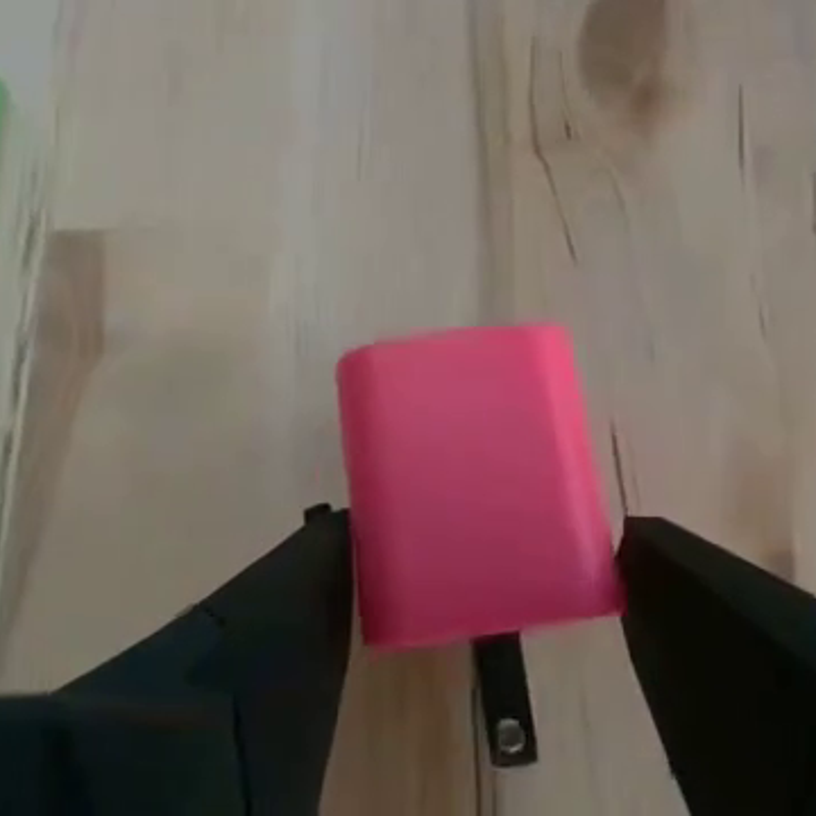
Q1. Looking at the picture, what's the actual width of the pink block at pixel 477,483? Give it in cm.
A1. around 3.2 centimeters

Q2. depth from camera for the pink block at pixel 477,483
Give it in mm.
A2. around 94 millimeters

